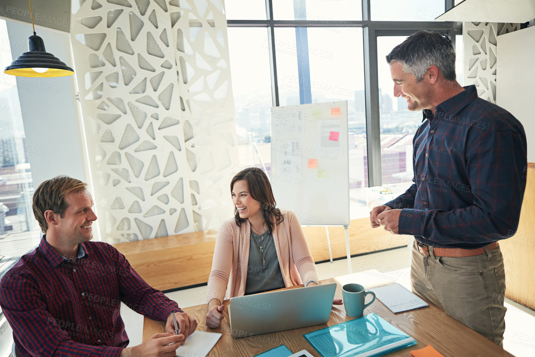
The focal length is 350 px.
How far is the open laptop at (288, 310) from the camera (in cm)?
115.3
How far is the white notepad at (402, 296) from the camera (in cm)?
138.2
